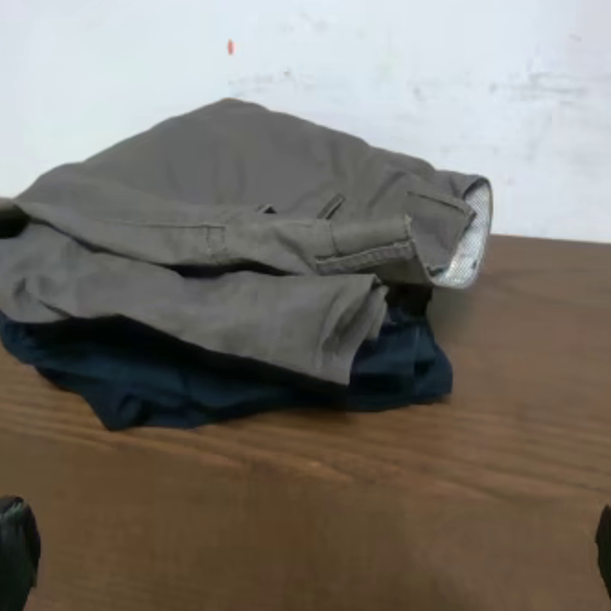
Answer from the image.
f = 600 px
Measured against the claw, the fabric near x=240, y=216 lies left.
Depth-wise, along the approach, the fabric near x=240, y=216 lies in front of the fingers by 23 cm.
